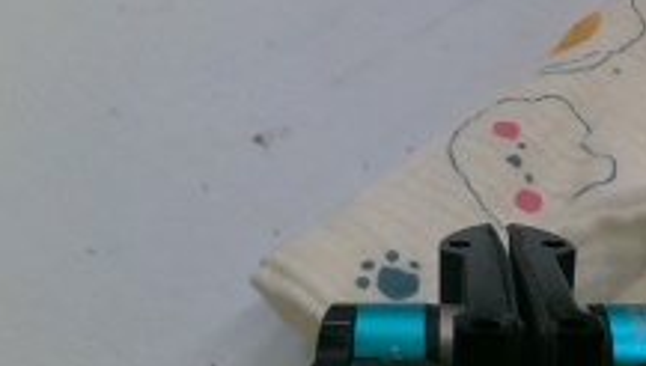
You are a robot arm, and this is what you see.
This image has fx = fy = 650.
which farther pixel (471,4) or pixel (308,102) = Pixel (471,4)
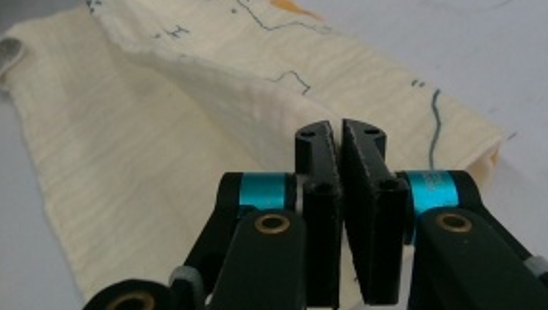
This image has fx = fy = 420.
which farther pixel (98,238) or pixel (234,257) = Pixel (98,238)
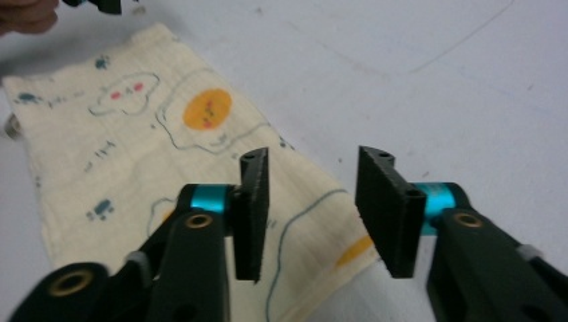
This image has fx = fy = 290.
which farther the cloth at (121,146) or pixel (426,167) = The cloth at (121,146)
